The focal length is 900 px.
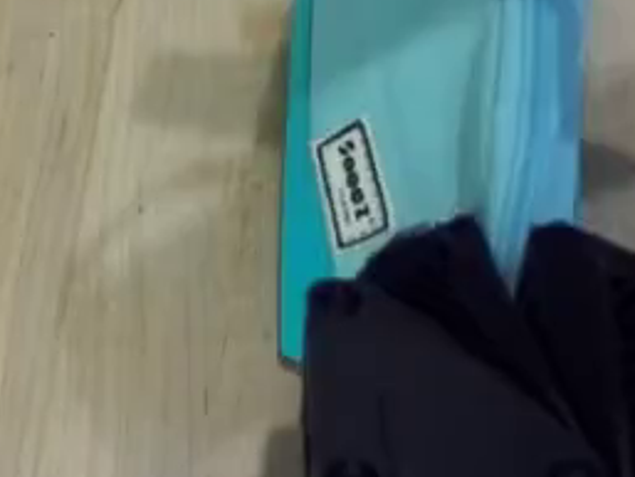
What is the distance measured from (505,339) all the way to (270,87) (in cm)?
18.7

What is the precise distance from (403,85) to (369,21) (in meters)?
0.021

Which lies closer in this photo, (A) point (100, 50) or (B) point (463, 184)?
(B) point (463, 184)

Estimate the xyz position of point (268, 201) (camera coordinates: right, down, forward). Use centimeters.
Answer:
(-1.6, -1.2, 28.7)

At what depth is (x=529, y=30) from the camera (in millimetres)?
193

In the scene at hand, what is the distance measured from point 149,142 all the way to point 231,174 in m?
0.030

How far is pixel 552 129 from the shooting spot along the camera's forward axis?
7.49 inches

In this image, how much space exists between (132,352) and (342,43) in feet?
0.354

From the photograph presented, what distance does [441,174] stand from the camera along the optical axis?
0.203 metres

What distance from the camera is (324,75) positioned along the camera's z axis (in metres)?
0.230

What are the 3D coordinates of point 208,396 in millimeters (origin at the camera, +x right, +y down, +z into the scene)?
(-31, 44, 257)

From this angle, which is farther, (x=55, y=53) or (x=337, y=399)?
(x=55, y=53)

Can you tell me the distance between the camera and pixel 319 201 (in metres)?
0.228

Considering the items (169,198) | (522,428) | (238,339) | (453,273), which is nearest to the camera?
(522,428)

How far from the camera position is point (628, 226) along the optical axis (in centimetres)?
28.9

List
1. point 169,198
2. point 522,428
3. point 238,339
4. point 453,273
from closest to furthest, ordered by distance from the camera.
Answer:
point 522,428 → point 453,273 → point 238,339 → point 169,198

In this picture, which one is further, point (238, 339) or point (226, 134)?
point (226, 134)

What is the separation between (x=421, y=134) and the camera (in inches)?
8.19

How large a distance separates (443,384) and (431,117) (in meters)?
0.091

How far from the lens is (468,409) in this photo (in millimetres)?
124

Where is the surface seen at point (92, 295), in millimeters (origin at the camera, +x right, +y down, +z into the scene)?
(-67, 17, 269)

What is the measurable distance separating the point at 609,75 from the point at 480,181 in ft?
0.490

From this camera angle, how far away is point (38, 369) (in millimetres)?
258
